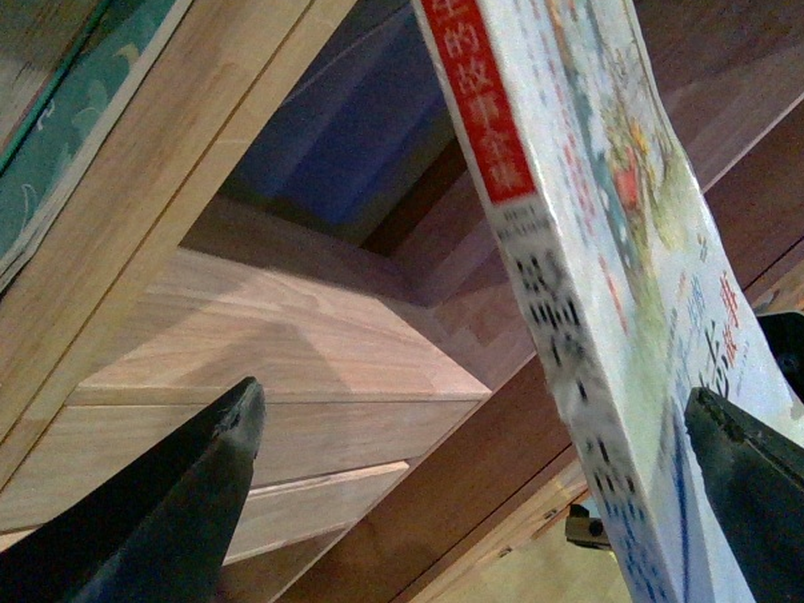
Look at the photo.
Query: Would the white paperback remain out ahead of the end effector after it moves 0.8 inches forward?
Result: Nope
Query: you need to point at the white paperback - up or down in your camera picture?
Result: Up
